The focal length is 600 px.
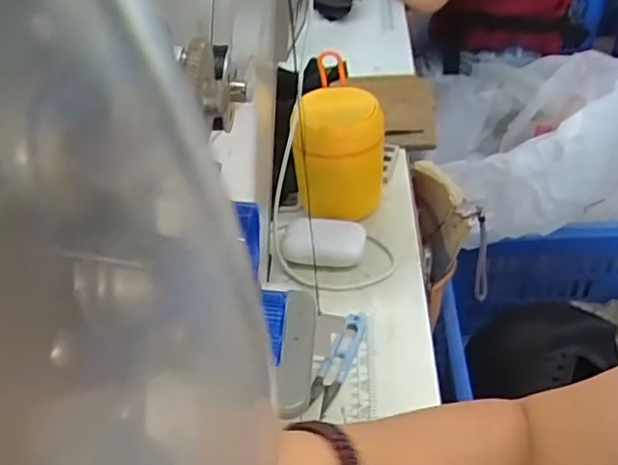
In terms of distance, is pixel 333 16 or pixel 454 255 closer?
pixel 454 255

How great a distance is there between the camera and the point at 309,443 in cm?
27.0

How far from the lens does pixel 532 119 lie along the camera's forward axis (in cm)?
101.0

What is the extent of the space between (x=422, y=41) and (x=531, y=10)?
205mm

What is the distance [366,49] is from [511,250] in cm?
49.3

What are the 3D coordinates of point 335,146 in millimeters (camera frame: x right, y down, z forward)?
(25, -82, 572)

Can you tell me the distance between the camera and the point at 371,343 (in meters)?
0.529

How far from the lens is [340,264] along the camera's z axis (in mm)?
597

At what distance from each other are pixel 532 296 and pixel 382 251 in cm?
42.5

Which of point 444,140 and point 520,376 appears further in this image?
point 444,140

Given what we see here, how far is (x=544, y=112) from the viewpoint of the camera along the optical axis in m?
0.989

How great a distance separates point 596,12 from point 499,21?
69.7cm

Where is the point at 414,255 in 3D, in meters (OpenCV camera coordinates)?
(0.106, 0.023, 0.608)

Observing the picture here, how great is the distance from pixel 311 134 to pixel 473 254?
1.362ft

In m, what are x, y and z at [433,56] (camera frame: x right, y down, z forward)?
(0.252, -0.357, 1.219)

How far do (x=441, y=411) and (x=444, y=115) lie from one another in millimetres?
770

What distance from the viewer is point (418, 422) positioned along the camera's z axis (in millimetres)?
343

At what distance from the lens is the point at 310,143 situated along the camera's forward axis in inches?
23.05

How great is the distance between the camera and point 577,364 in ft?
2.189

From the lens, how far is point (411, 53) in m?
1.194

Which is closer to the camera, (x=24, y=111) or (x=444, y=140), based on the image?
(x=24, y=111)

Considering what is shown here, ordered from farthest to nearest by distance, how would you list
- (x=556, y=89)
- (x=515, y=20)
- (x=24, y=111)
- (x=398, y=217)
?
(x=515, y=20) → (x=556, y=89) → (x=398, y=217) → (x=24, y=111)

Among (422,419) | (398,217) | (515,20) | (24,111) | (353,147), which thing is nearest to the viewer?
(422,419)
